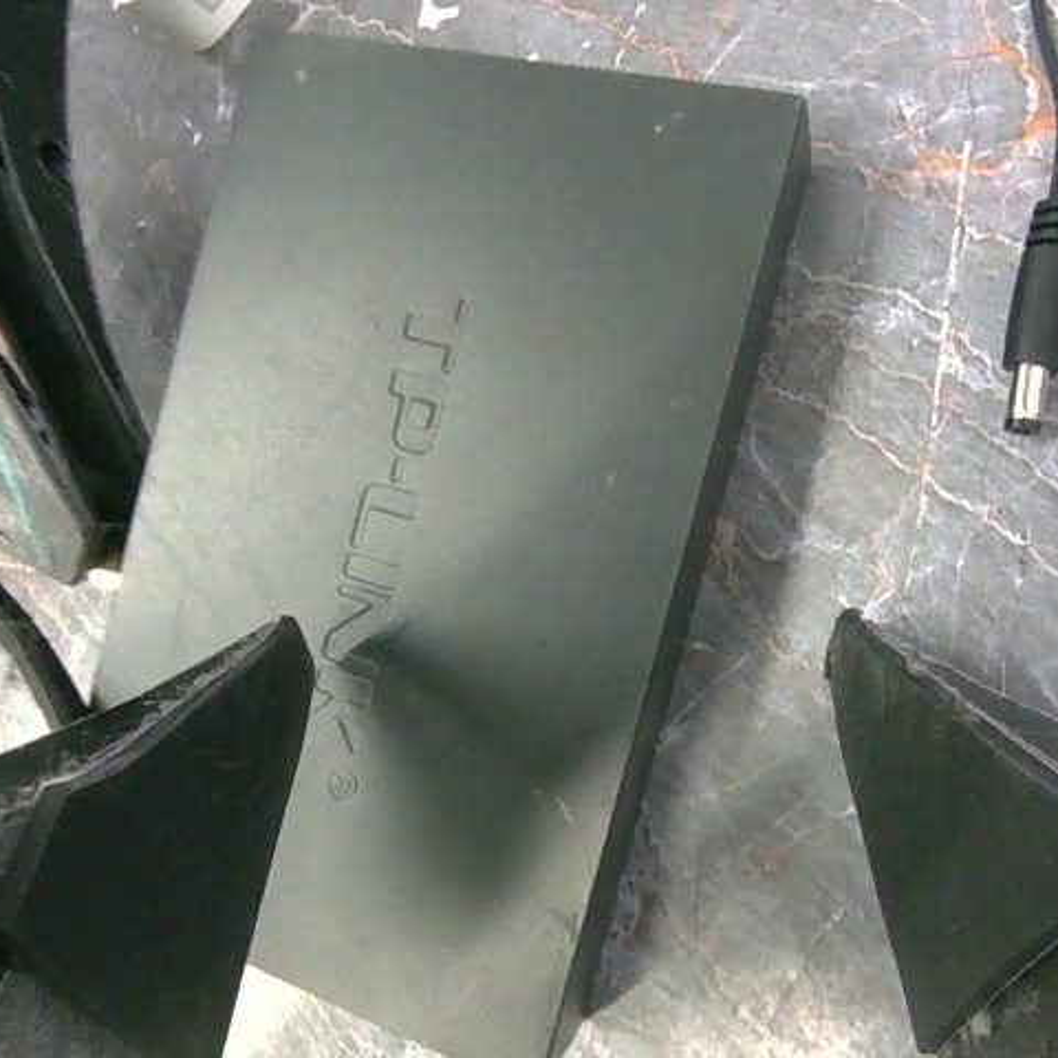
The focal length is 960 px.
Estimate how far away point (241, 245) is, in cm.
16.7
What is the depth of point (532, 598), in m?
0.151
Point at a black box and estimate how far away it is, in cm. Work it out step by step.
Pixel: (474, 331)
Opposite edges: (308, 988), (542, 65)
Size in the image = sqrt((542 - 308)^2 + (988 - 65)^2) = 952 px
Actual size ≈ 15.7 cm
Distance = focal length * actual size / size in the image = 960 * 15.7 / 952 = 15.8 cm
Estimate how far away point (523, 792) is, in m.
0.149
